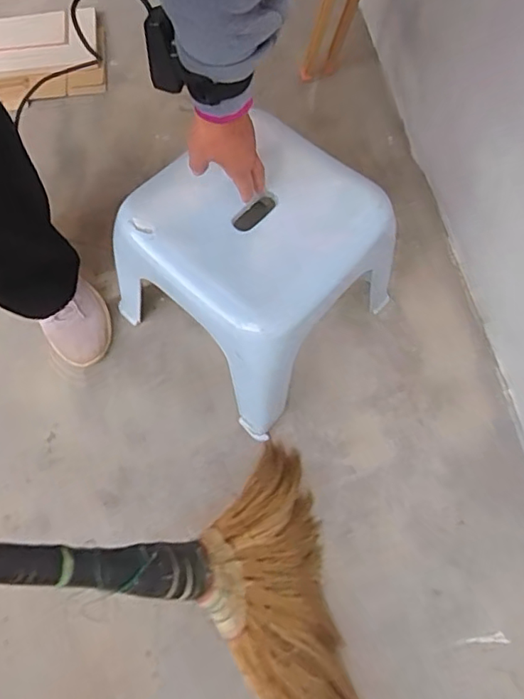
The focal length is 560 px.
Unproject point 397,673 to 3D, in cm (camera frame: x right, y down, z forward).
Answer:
(16.1, 37.6, 74.2)

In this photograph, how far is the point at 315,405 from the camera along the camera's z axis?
837 mm

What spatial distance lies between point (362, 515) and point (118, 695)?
0.362 m

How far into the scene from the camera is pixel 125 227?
25.15 inches

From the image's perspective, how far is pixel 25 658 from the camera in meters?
0.730

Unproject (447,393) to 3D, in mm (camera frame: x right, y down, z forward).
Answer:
(274, 56, 846)

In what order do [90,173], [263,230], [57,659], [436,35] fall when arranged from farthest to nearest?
[90,173] → [436,35] → [57,659] → [263,230]

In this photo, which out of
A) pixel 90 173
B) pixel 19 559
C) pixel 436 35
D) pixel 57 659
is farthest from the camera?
pixel 90 173

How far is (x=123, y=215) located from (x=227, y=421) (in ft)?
1.121

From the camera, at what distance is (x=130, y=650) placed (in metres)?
0.743

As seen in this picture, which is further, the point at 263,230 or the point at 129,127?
the point at 129,127

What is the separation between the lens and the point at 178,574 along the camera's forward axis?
1.877ft

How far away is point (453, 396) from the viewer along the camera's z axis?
84.4cm

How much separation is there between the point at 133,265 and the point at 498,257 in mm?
512

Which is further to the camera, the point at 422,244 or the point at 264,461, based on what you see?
the point at 422,244

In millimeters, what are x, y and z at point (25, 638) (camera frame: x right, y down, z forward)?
(-286, 339, 737)

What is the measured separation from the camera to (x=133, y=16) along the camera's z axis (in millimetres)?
1046

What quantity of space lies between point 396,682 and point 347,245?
523 mm

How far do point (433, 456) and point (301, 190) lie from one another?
423 millimetres

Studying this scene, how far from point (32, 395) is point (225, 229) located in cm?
41.3

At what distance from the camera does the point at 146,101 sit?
1.053m

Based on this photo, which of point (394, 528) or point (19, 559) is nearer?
point (19, 559)

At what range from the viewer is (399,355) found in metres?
0.865
